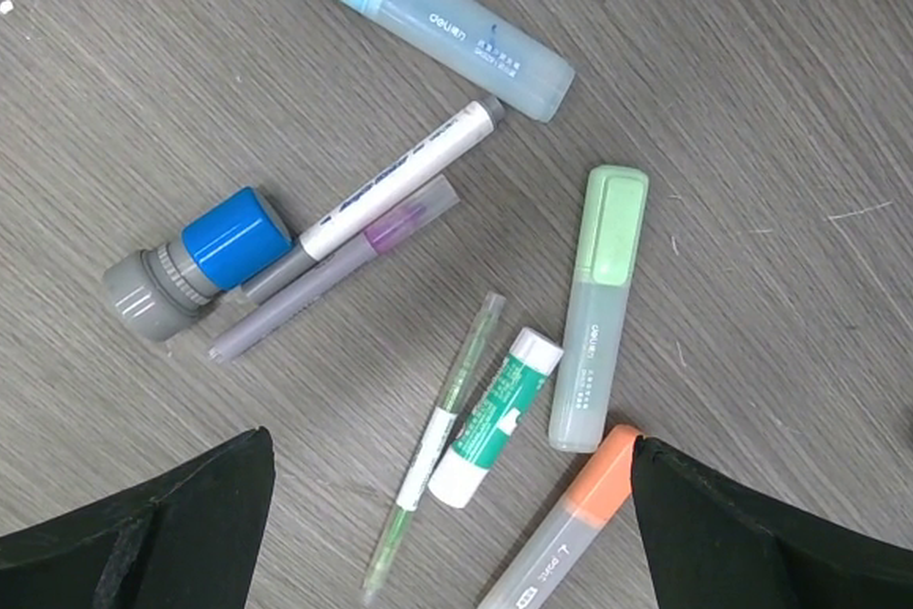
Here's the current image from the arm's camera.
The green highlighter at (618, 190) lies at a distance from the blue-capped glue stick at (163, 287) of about 17.2 centimeters.
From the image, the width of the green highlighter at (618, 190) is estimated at 2.2 centimeters.
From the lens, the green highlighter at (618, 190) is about 23.5 centimeters away.
